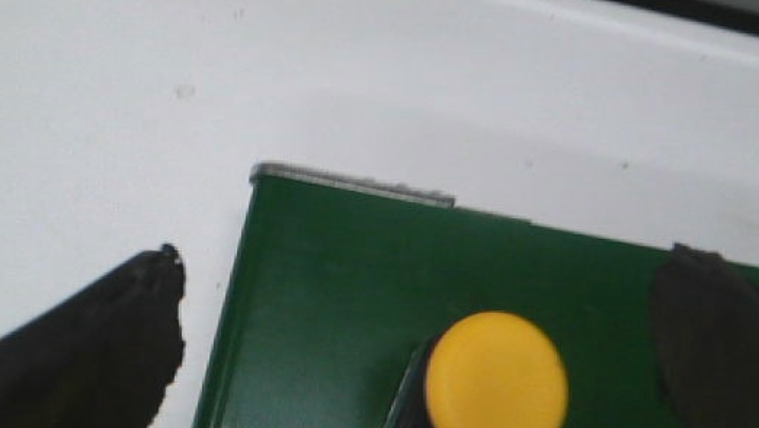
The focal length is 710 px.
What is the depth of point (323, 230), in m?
0.260
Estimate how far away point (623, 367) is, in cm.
26.3
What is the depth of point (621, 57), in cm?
41.1
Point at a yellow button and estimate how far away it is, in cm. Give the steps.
Location: (496, 370)
Opposite edges: (425, 390), (567, 390)
Size in pixels = 567 − 425 = 142 px
True size ≈ 3.9 cm
Depth = focal length × true size ÷ size in pixels = 710 × 3.9 ÷ 142 = 19.5 cm
